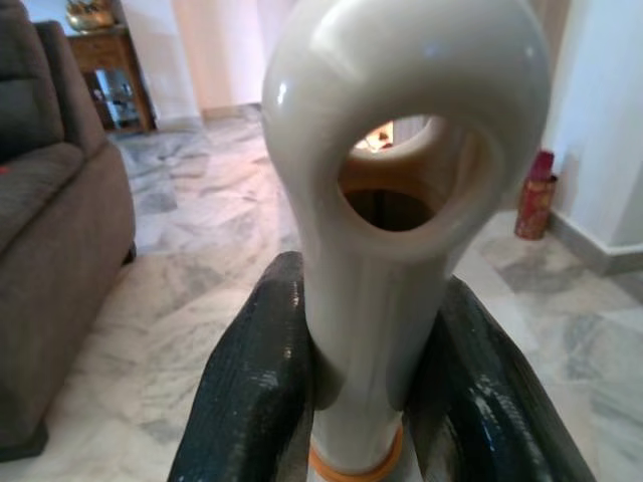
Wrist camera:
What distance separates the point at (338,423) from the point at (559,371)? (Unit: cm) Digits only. 110.2
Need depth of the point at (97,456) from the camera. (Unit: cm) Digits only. 89.2
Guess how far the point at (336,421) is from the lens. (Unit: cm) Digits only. 7.9
